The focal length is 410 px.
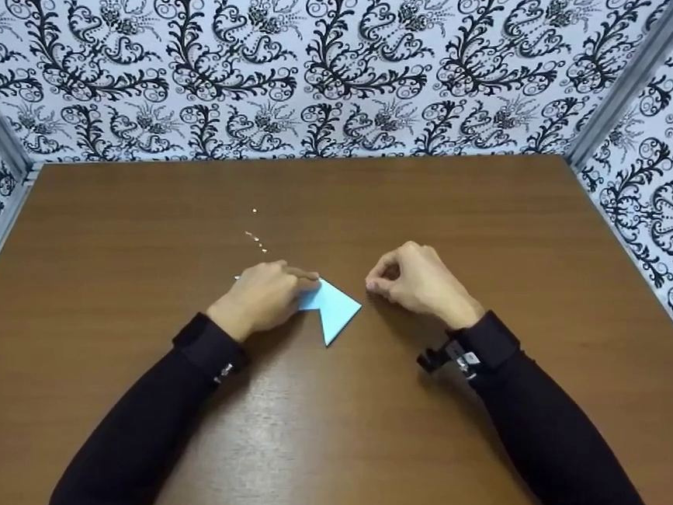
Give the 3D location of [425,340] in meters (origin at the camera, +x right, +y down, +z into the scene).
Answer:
(0.129, 0.130, 0.623)

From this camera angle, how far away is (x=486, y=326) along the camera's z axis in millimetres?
505

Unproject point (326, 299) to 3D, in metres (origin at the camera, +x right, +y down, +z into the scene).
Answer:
(-0.017, 0.074, 0.649)

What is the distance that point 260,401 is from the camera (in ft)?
1.758

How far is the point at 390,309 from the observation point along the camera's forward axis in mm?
650

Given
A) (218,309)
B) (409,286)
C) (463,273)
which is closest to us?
(218,309)

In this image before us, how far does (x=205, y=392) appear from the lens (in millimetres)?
490

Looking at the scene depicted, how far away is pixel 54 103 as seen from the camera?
2.344 ft

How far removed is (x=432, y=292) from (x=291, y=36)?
1.555ft

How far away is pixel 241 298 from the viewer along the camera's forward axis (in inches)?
20.27

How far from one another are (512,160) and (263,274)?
0.647m

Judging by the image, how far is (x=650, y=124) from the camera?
81.4 cm

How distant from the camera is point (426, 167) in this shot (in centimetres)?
90.4

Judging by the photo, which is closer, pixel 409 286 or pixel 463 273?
pixel 409 286

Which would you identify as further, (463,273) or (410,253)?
(463,273)

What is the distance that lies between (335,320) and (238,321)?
17.5 centimetres

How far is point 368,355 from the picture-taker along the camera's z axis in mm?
597

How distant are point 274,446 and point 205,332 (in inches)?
6.64

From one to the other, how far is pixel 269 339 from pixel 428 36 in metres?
0.564

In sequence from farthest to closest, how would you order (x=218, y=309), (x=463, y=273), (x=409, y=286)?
(x=463, y=273) > (x=409, y=286) > (x=218, y=309)

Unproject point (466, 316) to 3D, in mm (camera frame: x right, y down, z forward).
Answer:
(152, 77, 510)

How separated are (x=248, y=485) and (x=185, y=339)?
0.617 ft
